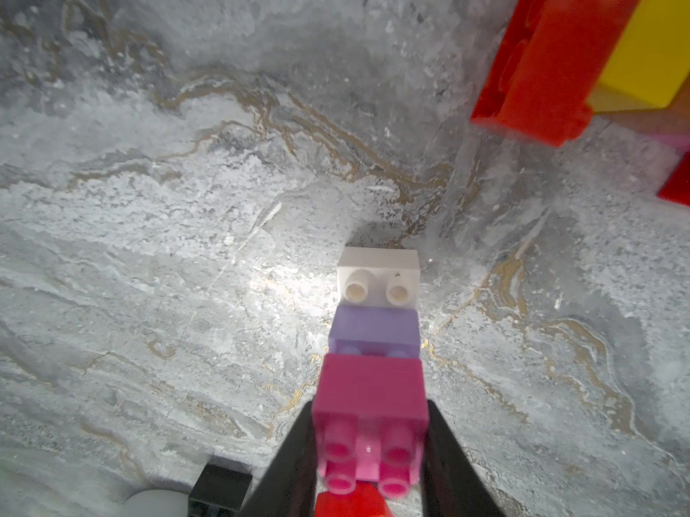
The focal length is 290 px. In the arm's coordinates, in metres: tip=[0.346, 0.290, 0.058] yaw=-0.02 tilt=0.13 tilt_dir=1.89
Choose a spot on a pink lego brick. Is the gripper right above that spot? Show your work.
Pink lego brick: at (368, 403)
Where the gripper would land: (374, 417)
Offset right in the picture: about -0.001 m
Offset up in the picture: about 0.015 m
Picture right, in the arm's axes = (cos(yaw), sin(yaw)) = (cos(-0.02), sin(-0.02)) = (1.000, -0.020)
Picture up, in the arm's axes = (-sin(yaw), cos(yaw)) = (0.020, 1.000)
Move = offset right * picture right + offset up * picture up = -0.001 * (1.000, -0.020) + 0.015 * (0.020, 1.000) = (-0.001, 0.015) m
Target = tip + move = (0.346, 0.290) + (-0.001, 0.015) = (0.345, 0.305) m
Distance to move = sqrt((-0.001)^2 + 0.015^2) = 0.015 m
Lined up (within 0.02 m)? 0.015 < 0.02, so yes
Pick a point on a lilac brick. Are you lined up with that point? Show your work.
Lilac brick: at (368, 331)
Where the gripper would land: (374, 417)
Offset right in the picture: about -0.002 m
Offset up in the picture: about 0.021 m
Picture right, in the arm's axes = (cos(yaw), sin(yaw)) = (cos(-0.02), sin(-0.02)) = (1.000, -0.020)
Picture up, in the arm's axes = (-sin(yaw), cos(yaw)) = (0.020, 1.000)
Move = offset right * picture right + offset up * picture up = -0.002 * (1.000, -0.020) + 0.021 * (0.020, 1.000) = (-0.002, 0.021) m
Target = tip + move = (0.346, 0.290) + (-0.002, 0.021) = (0.344, 0.311) m
Distance to move = sqrt((-0.002)^2 + 0.021^2) = 0.021 m
Lined up (within 0.02 m)? 0.021 >= 0.02, so no
